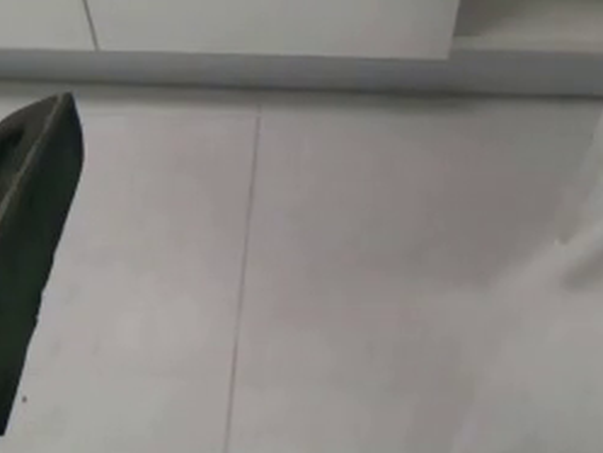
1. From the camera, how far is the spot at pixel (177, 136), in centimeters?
around 94 centimeters
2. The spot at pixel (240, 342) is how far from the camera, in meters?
around 0.80 meters
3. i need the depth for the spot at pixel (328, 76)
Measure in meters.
around 0.96 meters
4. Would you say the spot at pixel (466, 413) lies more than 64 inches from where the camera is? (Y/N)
N
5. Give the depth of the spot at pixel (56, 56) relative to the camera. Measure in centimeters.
around 93 centimeters
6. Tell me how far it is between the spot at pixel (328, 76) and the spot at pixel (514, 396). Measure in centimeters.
around 43 centimeters
